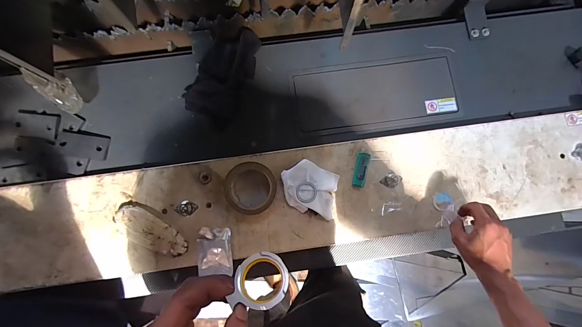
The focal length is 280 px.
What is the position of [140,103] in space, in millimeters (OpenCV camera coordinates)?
(-335, -133, 618)

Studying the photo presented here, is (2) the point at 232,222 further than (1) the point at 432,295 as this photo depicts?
No

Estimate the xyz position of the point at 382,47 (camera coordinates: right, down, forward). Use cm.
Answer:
(21.6, -27.6, 65.8)

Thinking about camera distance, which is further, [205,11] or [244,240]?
[205,11]

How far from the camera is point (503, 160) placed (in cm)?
59.8

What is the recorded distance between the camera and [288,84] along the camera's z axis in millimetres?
638

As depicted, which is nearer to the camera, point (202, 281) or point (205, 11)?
point (202, 281)

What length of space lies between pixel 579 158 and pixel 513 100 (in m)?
0.18

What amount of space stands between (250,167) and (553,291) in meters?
1.81

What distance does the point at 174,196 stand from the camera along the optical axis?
574 millimetres

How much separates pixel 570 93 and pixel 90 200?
109.9cm

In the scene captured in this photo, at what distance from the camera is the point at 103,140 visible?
1.979 ft

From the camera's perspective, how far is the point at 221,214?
1.879ft

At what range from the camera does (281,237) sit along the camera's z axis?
1.864 ft

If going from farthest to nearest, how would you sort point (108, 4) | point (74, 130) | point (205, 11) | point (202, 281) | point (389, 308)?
point (389, 308)
point (205, 11)
point (74, 130)
point (108, 4)
point (202, 281)

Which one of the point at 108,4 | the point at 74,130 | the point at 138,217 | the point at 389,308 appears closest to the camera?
the point at 108,4

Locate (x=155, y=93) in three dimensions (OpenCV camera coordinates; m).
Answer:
(-0.303, -0.156, 0.621)

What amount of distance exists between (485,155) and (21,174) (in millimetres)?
1006

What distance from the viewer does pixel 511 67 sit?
674 mm

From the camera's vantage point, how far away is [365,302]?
1.36 m

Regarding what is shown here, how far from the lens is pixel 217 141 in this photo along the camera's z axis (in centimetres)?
60.1

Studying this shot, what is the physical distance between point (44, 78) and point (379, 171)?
64.4 centimetres

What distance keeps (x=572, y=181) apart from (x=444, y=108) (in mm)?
306
